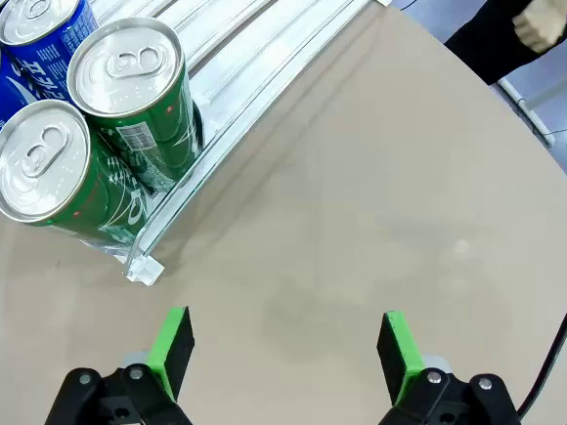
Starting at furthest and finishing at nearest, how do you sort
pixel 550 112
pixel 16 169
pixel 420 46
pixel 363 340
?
pixel 550 112, pixel 420 46, pixel 363 340, pixel 16 169

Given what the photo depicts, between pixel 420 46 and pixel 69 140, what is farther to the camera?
pixel 420 46

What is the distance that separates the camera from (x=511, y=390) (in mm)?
278

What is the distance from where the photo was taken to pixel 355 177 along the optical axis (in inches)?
11.31

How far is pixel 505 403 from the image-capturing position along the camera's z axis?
7.5 cm

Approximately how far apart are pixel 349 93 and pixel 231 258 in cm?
17.7

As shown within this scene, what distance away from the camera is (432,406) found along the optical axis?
3.16 inches

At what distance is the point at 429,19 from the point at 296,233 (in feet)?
5.66

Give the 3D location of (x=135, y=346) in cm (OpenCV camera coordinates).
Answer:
(-11.2, 10.1, 23.8)

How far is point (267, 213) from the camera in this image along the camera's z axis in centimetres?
27.1

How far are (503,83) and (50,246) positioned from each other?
1.89 meters

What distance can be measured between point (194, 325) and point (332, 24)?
0.30 meters

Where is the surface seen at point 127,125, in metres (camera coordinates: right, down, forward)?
(-0.066, -0.037, 0.138)

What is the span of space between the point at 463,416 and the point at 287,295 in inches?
7.28

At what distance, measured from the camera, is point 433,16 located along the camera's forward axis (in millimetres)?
1492

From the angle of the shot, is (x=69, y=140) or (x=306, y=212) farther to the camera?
(x=306, y=212)

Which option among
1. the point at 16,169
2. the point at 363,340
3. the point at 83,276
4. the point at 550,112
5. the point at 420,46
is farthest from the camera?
the point at 550,112

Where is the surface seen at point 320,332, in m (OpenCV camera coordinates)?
(0.029, 0.093, 0.261)

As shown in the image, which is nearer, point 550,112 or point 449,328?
point 449,328

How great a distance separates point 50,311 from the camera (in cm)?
23.1

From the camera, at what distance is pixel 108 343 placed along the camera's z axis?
0.771 feet

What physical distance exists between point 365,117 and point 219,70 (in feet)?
0.44

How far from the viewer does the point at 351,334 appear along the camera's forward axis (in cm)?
26.5
